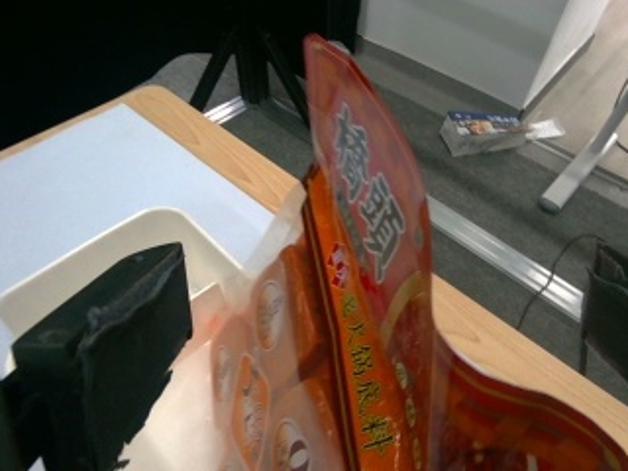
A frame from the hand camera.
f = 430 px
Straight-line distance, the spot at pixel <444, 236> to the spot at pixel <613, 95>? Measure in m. 1.16m.
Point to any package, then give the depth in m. <375, 244>, 0.15m
